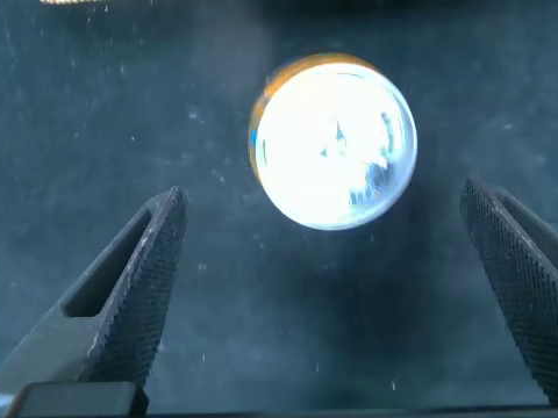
| camera depth of the point at (509, 83) | 217 mm |
| camera depth of the point at (491, 103) | 221 mm |
| camera depth of the point at (448, 135) | 227 mm |
| camera depth of the point at (137, 233) | 104 mm |
